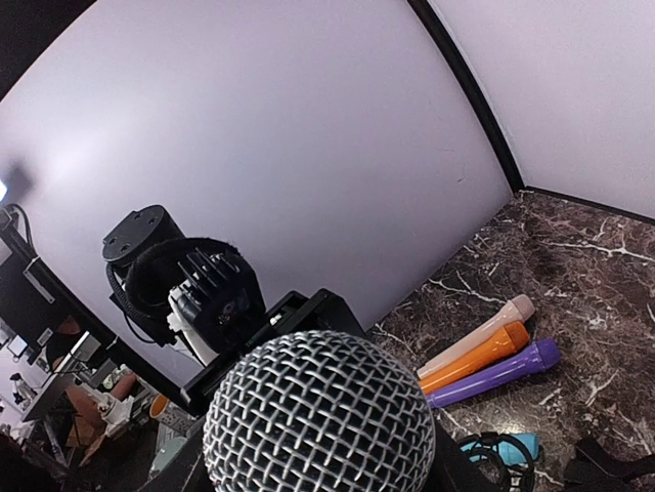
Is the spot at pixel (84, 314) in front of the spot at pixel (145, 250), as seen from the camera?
No

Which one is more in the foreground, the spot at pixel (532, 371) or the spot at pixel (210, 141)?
I'd say the spot at pixel (532, 371).

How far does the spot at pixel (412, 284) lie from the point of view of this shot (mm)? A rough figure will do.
I'd say 851 millimetres.

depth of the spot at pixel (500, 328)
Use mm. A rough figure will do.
About 503 millimetres from the camera.

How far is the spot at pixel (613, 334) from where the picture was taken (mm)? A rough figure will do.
About 387 millimetres from the camera.

